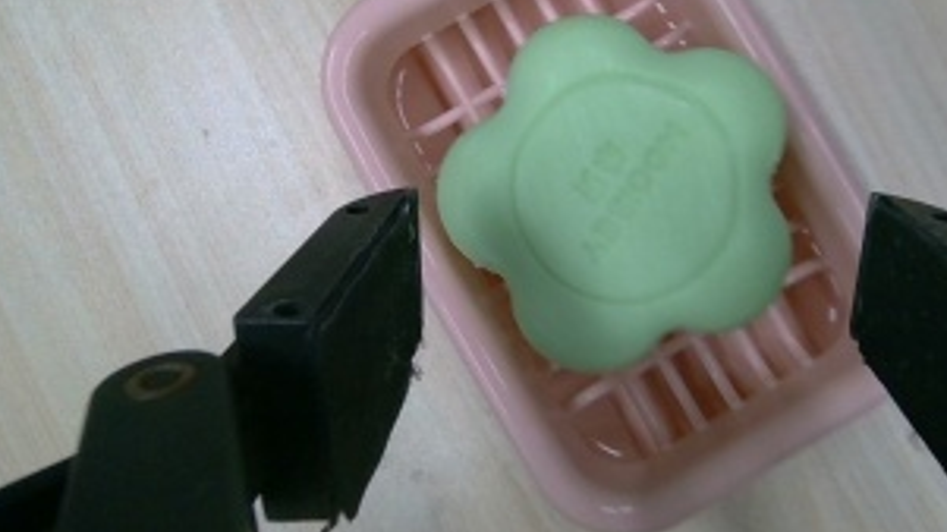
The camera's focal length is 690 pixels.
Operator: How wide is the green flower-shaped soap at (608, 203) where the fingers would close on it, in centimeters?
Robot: About 5.9 centimeters.
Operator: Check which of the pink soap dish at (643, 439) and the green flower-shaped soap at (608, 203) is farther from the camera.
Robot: The pink soap dish.
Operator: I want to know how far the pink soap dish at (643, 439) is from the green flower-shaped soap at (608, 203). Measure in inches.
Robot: About 2.5 inches.
